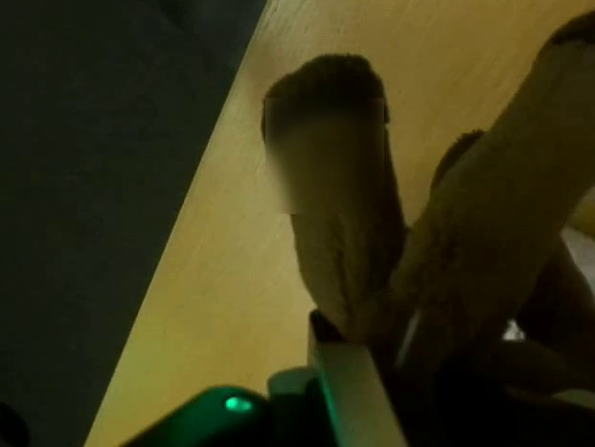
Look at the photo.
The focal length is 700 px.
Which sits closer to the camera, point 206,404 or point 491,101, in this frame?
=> Point 206,404.
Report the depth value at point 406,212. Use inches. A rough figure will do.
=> 17 in.
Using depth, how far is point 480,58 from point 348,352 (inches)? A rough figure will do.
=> 11 in.
